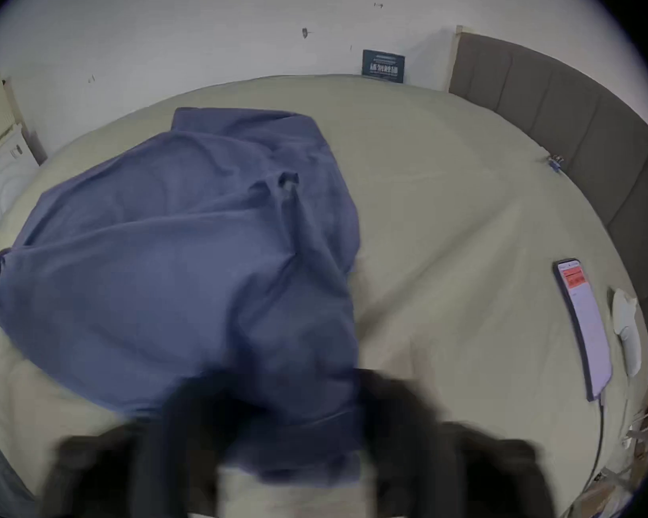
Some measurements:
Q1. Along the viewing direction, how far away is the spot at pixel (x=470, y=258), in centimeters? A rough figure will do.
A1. 17 centimeters

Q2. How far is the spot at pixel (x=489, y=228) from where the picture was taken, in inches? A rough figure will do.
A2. 7 inches

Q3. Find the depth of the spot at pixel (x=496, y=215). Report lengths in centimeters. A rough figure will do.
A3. 20 centimeters

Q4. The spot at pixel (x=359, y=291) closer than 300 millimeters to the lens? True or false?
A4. true

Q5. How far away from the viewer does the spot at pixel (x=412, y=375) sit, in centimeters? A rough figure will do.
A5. 12 centimeters

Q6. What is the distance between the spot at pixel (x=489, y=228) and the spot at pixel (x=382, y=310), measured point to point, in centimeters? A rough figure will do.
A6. 15 centimeters

